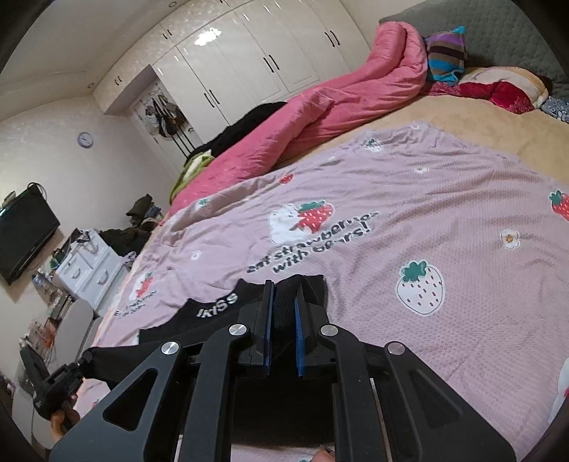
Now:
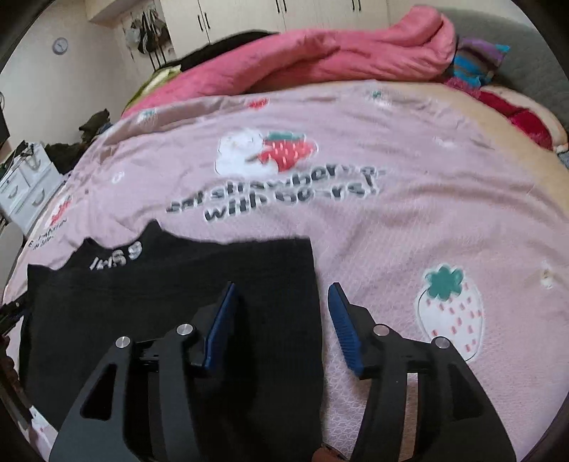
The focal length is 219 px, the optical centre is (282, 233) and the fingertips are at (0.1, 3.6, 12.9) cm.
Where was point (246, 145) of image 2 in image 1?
[287, 219]
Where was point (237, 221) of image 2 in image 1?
[293, 268]
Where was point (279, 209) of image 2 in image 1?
[315, 256]
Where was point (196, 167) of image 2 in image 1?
[258, 240]
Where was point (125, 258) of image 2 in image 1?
[226, 304]
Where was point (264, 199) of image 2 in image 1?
[306, 253]
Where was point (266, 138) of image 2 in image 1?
[299, 210]
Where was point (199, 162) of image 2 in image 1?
[259, 236]
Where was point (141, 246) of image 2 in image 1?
[236, 295]
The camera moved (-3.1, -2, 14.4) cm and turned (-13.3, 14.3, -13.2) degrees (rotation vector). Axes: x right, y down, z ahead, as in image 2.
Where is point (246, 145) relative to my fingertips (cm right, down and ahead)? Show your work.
Same point in image 1: (287, 219)
Lens distortion: too large to triangulate
Estimated depth ~ 30.6 cm
Right of the camera ~ -5.5 cm
Down from the camera ~ -13.1 cm
Offset = (right, down, depth) - fingertips = (-5.5, -13.1, 30.6) - (0.1, 3.6, 12.9) = (-5.6, -16.7, 17.7) cm
Would the fingertips close on that exact spot? no
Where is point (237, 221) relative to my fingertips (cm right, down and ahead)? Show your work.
Same point in image 1: (293, 268)
Lens distortion: small
With the camera's turn undone = (293, 268) rotated by (13.3, -14.3, 13.2) degrees = (236, 212)
Parallax in y = 212 - 221 = -9 px, too small to triangulate
Estimated depth ~ 20.5 cm
Right of the camera ~ -4.4 cm
Down from the camera ~ -1.1 cm
Offset = (right, down, depth) - fingertips = (-4.4, -1.1, 20.5) - (0.1, 3.6, 12.9) = (-4.5, -4.7, 7.6) cm
Would the fingertips close on that exact spot? no
